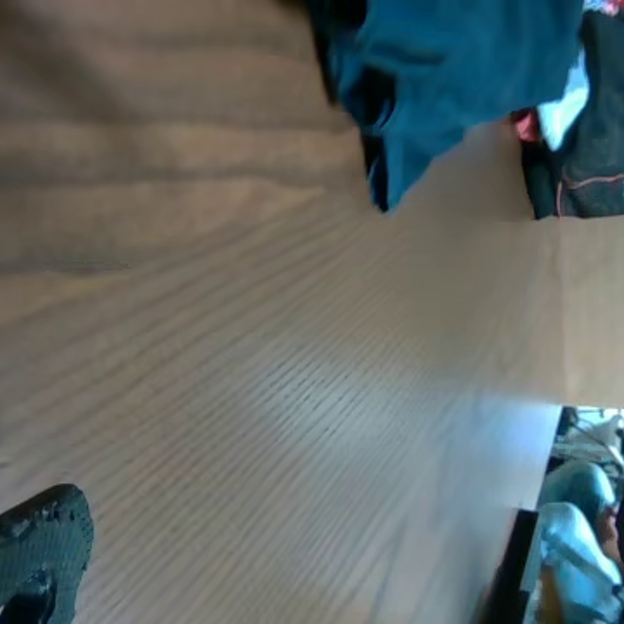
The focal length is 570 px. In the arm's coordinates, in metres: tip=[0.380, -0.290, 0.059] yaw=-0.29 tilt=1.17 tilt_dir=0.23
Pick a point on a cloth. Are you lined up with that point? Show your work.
Cloth: pixel (439, 63)
Where the gripper would land if lowered vertically: (73, 461)
Error right in the image ≈ 0.120 m
Error up in the image ≈ 0.132 m
Image right, in the arm's axes = (cos(yaw), sin(yaw)) = (cos(-0.29), sin(-0.29)) = (0.958, -0.286)
Image up, in the arm's axes = (-sin(yaw), cos(yaw)) = (0.286, 0.958)
Move = error right × image right + error up × image up = 0.120 × (0.958, -0.286) + 0.132 × (0.286, 0.958) = (0.153, 0.092) m
New position = tip + move = (0.380, -0.290) + (0.153, 0.092) = (0.533, -0.198) m
Distance to move = √(0.153² + 0.092²) = 0.179 m
Lined up (within 0.02 m)? 0.179 ≥ 0.02, so no
